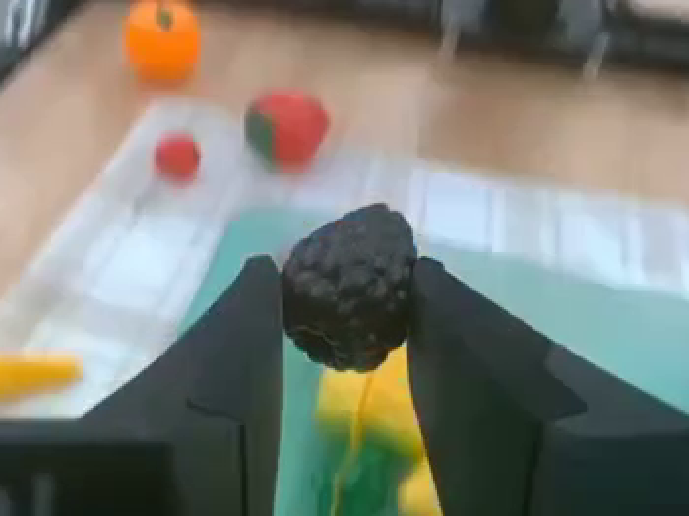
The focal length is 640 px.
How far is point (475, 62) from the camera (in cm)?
48.5
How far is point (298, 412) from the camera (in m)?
0.262
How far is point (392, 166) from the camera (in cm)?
38.3
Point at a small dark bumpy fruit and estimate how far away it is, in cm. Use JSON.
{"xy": [347, 268], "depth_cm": 10.4}
